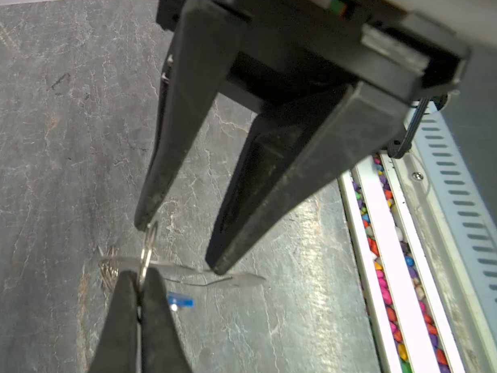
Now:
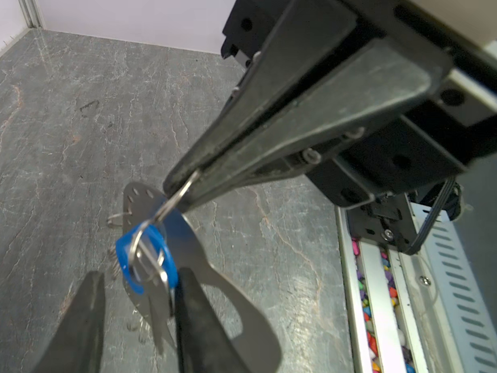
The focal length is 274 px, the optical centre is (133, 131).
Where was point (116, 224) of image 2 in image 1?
[114, 198]
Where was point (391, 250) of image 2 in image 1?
[383, 154]
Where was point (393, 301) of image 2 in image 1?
[389, 202]
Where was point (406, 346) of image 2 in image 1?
[404, 240]
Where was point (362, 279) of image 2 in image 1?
[358, 189]
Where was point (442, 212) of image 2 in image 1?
[430, 104]
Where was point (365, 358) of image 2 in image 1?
[368, 261]
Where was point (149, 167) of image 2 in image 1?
[135, 131]
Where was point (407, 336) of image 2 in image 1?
[404, 231]
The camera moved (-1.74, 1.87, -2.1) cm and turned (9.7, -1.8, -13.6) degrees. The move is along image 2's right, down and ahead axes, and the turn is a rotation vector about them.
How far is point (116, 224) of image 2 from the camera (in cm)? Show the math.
In image 1: (114, 198)
Lens distortion: small, but non-square pixels can throw off triangulation
Depth ≈ 36.8 cm
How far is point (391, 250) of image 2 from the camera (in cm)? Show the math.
In image 1: (383, 154)
Lens distortion: small, but non-square pixels can throw off triangulation
Depth ≈ 33.1 cm
